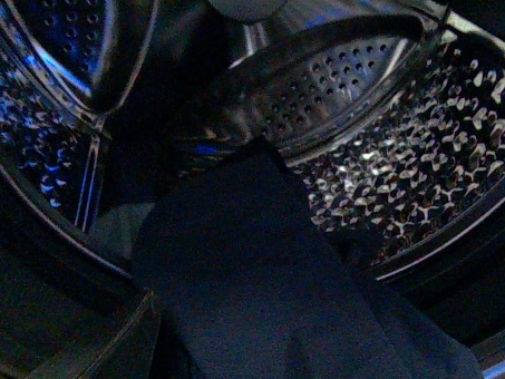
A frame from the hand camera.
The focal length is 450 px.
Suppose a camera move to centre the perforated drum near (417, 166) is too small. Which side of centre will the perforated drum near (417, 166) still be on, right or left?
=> right
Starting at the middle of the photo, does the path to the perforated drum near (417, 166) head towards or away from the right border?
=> towards
